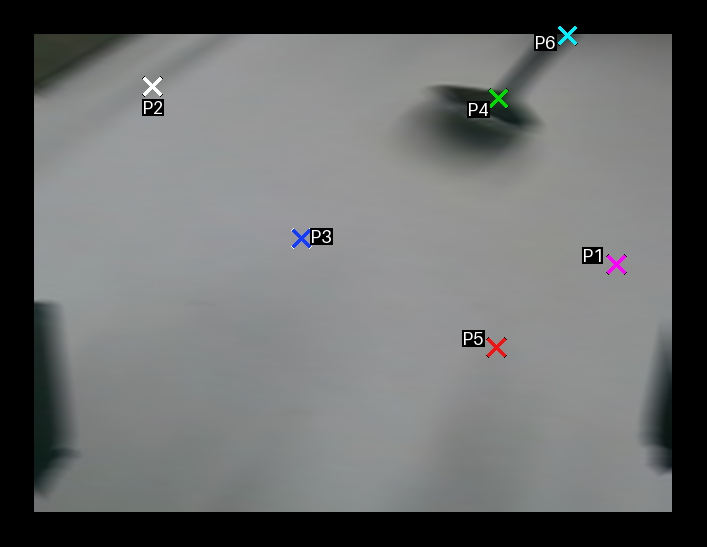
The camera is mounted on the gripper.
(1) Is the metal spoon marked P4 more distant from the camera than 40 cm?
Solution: no
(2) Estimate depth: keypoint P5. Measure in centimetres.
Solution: 16.8 cm
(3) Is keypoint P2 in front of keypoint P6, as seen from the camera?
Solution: yes
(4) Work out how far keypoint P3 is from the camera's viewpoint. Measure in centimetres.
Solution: 18.2 cm
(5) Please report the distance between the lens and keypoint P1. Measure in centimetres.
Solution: 19.5 cm
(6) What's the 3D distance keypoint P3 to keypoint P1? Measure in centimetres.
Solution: 9.6 cm
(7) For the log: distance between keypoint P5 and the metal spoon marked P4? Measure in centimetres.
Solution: 10.4 cm
